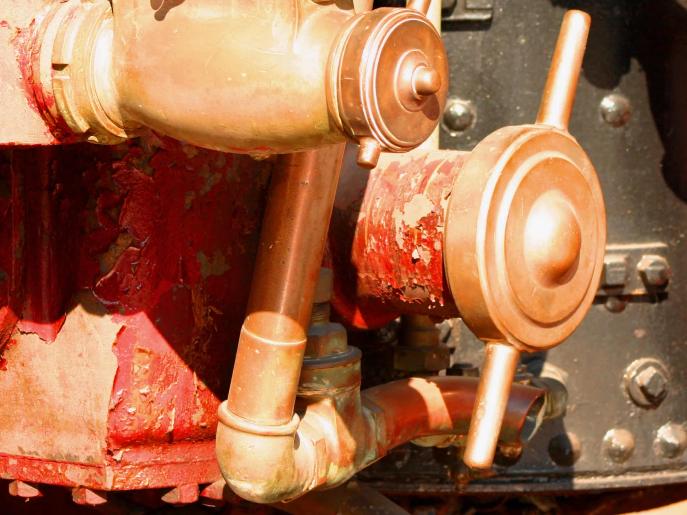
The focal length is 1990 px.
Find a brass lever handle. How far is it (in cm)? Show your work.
Pixel: (501, 350)
Endpoints: (476, 468), (579, 10)
Size in pixels = √((579 - 476)² + (468 - 10)²) = 469 px
Physical size ≈ 31.9 cm
Distance from the camera = focal length × physical size / size in pixels = 1990 × 31.9 / 469 = 135.4 cm
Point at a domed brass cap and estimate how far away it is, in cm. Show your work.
Pixel: (524, 237)
Endpoints: (520, 348), (532, 124)
Size in pixels = √((532 - 520)² + (348 - 124)²) = 224 px
Physical size ≈ 15.2 cm
Distance from the camera = focal length × physical size / size in pixels = 1990 × 15.2 / 224 = 135.0 cm
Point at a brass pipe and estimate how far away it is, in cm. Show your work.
Pixel: (284, 285)
Endpoints: (257, 423), (311, 151)
Size in pixels = √((311 - 257)² + (423 - 151)²) = 277 px
Physical size ≈ 19.1 cm
Distance from the camera = focal length × physical size / size in pixels = 1990 × 19.1 / 277 = 137.2 cm
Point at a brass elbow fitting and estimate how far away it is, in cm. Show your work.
Pixel: (241, 30)
Endpoints: (53, 17), (439, 42)
Size in pixels = √((439 - 53)² + (42 - 17)²) = 387 px
Physical size ≈ 23.9 cm
Distance from the camera = focal length × physical size / size in pixels = 1990 × 23.9 / 387 = 122.9 cm
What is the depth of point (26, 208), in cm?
145.2
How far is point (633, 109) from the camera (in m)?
1.763
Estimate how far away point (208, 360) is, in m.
1.470
